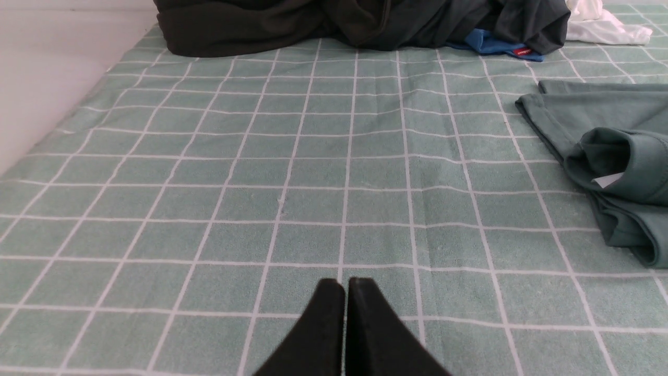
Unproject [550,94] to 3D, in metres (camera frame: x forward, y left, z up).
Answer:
(0.465, -0.211, 0.098)

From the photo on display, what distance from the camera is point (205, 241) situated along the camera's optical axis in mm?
323

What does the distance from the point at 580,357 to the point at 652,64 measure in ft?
1.376

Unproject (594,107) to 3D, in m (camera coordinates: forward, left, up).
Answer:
(0.437, -0.239, 0.080)

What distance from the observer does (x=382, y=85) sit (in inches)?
19.71

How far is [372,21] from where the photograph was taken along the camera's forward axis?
0.541 metres

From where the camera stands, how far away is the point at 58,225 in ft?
1.117

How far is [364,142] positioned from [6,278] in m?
0.279

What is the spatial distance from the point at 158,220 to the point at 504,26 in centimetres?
42.6

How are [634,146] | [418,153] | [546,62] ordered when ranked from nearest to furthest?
[634,146], [418,153], [546,62]

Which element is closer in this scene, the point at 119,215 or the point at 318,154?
the point at 119,215

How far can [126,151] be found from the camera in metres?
0.414

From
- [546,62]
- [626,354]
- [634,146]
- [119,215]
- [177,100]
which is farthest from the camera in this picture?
[546,62]

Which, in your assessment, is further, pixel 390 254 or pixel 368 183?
pixel 368 183

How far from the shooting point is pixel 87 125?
45.4 cm

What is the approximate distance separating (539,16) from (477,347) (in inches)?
16.57

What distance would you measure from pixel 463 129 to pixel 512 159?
5.9 centimetres

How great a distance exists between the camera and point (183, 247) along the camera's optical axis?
320 mm

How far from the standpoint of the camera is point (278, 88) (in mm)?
503

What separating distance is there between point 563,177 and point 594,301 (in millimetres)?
120

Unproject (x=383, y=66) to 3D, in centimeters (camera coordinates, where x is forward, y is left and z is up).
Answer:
(53.6, -5.4, 14.5)

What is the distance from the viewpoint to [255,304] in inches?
11.02
